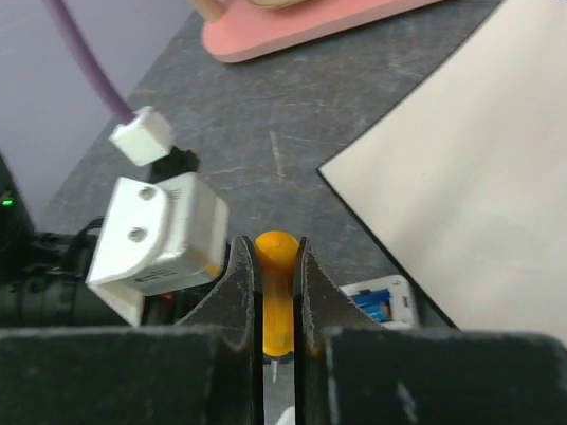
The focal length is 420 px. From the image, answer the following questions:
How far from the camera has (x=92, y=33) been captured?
648mm

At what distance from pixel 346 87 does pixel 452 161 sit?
5.75 inches

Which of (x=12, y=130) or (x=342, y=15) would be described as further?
(x=12, y=130)

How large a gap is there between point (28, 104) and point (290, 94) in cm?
44.5

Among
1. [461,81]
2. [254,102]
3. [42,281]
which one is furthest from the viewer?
[254,102]

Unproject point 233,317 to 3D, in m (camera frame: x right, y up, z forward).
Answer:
(-0.010, -0.022, 0.087)

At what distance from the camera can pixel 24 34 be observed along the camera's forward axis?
1.945ft

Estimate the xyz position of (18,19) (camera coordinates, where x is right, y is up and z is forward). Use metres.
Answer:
(-0.381, 0.278, 0.582)

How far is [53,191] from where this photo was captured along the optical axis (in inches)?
27.08

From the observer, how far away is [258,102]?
0.46 meters

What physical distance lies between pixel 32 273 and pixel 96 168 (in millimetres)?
426

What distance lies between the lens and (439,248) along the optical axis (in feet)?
0.86

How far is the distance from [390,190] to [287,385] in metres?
0.15

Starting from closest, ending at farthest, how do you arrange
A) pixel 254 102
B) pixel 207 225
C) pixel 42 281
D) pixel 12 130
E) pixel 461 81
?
pixel 207 225 → pixel 42 281 → pixel 461 81 → pixel 254 102 → pixel 12 130

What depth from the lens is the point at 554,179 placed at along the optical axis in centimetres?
24.3

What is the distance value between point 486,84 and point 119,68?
598 mm

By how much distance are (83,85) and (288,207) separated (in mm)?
489

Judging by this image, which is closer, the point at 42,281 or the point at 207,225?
the point at 207,225

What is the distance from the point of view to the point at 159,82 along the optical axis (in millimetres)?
614

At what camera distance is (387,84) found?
1.191 feet

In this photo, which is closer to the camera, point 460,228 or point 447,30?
point 460,228

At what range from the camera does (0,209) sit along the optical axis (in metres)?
0.16

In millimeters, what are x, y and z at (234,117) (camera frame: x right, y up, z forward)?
(-56, 108, 467)
